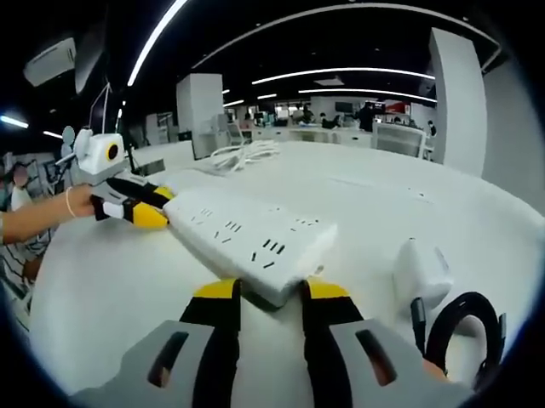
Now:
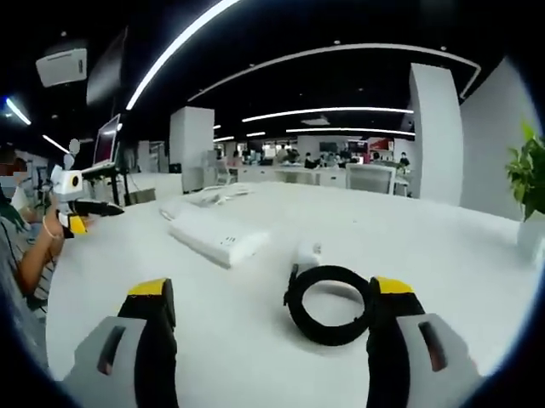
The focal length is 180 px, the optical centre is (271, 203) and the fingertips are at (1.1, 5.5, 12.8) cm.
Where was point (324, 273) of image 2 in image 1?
[466, 309]
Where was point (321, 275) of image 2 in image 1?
[464, 313]
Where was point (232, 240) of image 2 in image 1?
[282, 249]
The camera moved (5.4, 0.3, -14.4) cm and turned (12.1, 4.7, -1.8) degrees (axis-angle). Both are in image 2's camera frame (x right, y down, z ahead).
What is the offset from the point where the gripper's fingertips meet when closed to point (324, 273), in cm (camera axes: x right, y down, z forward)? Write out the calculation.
In image 1: (466, 309)
Lens distortion: too large to triangulate
Estimated depth ≈ 18.2 cm
Right of the camera ≈ 5.8 cm
Down from the camera ≈ 7.7 cm
Offset = (right, down, depth) − fingertips = (5.8, 7.7, 18.2) − (1.1, 5.5, 12.8) = (4.7, 2.2, 5.4) cm
Is that point where the fingertips would close? no
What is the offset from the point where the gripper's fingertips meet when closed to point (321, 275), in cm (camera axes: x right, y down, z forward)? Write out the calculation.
In image 1: (464, 313)
Lens distortion: too large to triangulate
Estimated depth ≈ 18.0 cm
Right of the camera ≈ 5.5 cm
Down from the camera ≈ 7.9 cm
Offset = (right, down, depth) − fingertips = (5.5, 7.9, 18.0) − (1.1, 5.5, 12.8) = (4.4, 2.4, 5.2) cm
Is that point where the fingertips would close? no
